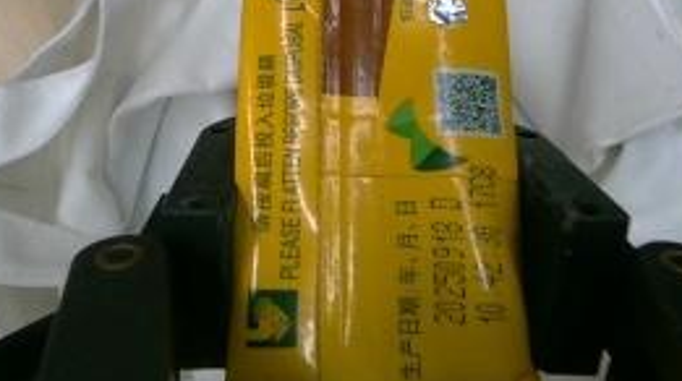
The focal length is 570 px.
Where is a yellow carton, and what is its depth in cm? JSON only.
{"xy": [377, 298], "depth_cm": 7.3}
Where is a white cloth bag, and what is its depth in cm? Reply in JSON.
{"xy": [659, 87], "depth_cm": 18.8}
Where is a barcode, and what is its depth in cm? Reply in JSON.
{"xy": [466, 87], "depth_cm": 8.1}
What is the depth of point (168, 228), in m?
0.07
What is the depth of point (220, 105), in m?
0.21
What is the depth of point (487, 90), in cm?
8.2
